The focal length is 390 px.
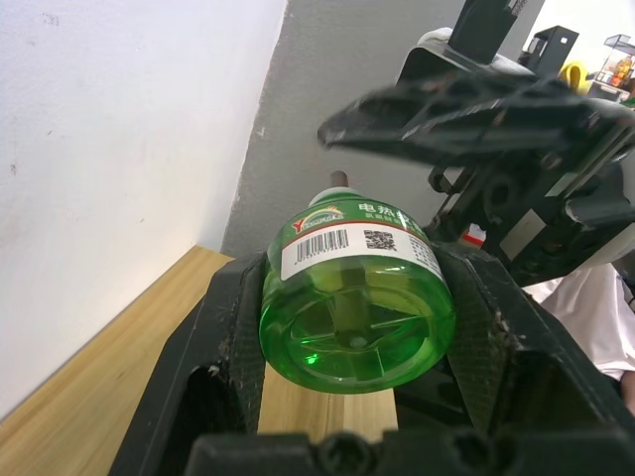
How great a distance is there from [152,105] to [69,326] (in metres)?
0.194

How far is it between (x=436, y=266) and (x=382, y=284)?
0.015 m

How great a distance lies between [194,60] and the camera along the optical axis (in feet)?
1.210

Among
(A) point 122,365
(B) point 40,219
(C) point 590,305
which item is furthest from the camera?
(C) point 590,305

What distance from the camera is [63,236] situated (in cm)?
26.7

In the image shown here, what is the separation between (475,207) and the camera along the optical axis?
139 millimetres

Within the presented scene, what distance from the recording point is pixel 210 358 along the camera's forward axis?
6.2 centimetres

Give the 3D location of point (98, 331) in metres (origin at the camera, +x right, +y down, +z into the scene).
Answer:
(-0.206, 0.090, 0.369)

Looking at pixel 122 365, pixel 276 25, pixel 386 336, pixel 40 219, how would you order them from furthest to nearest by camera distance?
pixel 276 25 > pixel 122 365 > pixel 40 219 > pixel 386 336

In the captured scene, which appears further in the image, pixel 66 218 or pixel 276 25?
pixel 276 25

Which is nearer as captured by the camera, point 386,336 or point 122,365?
point 386,336

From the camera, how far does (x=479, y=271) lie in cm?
7.7

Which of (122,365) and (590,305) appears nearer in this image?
(122,365)

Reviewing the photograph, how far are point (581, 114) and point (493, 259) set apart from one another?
0.052m

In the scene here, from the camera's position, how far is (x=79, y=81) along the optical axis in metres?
0.231

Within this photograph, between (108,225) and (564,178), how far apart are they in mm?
320

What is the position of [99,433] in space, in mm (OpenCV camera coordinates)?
(-156, 142, 280)

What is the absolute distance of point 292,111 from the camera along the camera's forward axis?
662mm

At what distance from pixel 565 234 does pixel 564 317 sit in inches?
39.22

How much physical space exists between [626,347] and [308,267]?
1.143 meters

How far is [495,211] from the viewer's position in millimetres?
132

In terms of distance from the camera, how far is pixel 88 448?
269 millimetres

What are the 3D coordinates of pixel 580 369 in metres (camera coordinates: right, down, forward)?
(0.042, 0.021, 0.061)
